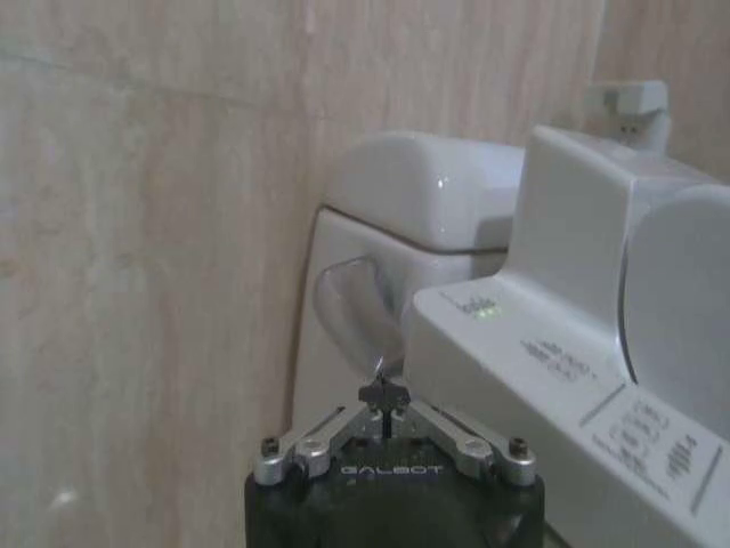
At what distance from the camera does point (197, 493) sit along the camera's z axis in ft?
1.29

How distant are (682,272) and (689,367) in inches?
1.47

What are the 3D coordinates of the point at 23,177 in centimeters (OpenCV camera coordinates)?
(-26.3, -5.8, 28.1)

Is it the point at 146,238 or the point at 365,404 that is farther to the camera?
the point at 146,238

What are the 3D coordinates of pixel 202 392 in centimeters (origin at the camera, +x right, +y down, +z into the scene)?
(-17.4, 8.7, 38.5)

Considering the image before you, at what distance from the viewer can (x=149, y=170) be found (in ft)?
1.09

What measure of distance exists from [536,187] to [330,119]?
267mm

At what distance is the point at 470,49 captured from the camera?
539mm

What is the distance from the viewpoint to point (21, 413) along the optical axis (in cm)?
29.6

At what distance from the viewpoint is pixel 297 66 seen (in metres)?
0.40

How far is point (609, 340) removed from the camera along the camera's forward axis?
22.0 centimetres

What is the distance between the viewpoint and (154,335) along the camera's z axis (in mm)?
350

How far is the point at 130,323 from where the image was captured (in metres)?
0.34

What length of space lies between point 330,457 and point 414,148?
21.9 centimetres

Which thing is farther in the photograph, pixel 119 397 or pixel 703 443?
pixel 119 397

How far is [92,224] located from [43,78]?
87mm

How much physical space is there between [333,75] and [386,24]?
91mm

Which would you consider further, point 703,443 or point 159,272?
point 159,272

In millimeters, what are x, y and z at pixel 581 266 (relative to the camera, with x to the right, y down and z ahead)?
(132, -6, 230)

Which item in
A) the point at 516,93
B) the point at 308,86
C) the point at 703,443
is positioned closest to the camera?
the point at 703,443

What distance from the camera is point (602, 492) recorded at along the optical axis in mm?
139

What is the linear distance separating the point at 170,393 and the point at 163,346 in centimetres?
3.7

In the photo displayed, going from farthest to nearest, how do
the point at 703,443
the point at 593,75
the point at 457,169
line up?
the point at 593,75, the point at 457,169, the point at 703,443
